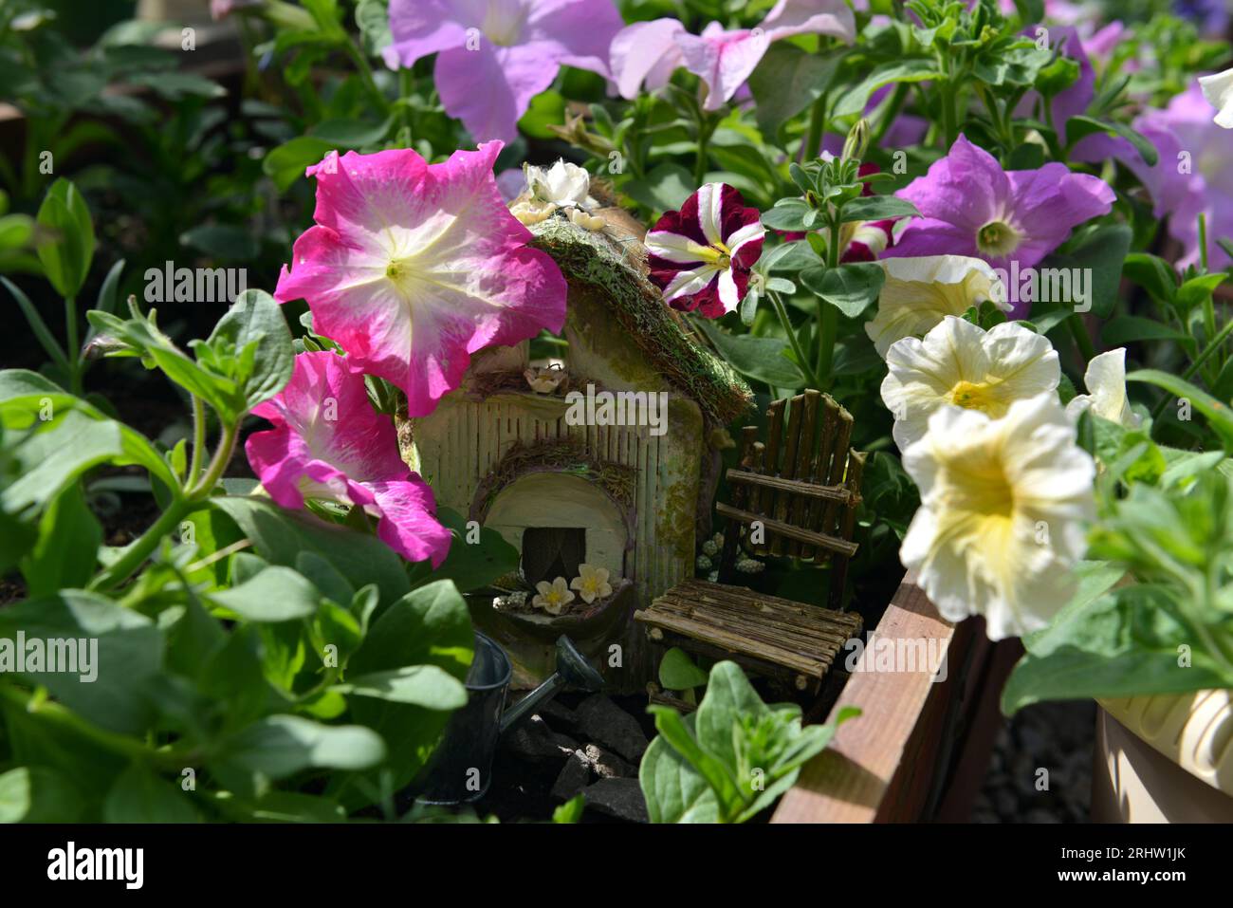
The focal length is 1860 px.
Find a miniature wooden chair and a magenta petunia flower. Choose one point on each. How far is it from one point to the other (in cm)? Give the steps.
Miniature wooden chair: at (777, 521), depth ≈ 64.8 cm
Magenta petunia flower: at (419, 268), depth ≈ 60.4 cm
Offset in the image plane ≈ 14.6 cm
Depth offset = 64.8 - 60.4 = 4.4 cm
Straight-line distance = √(offset in the image plane² + depth offset²) = √(14.6² + 4.4²) = 15.2 cm
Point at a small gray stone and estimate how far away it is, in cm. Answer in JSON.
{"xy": [537, 742], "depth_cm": 63.9}
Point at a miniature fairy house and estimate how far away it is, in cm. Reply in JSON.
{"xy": [586, 453], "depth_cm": 63.8}
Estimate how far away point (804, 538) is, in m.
0.643
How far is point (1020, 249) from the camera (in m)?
0.695
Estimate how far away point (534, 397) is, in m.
0.627
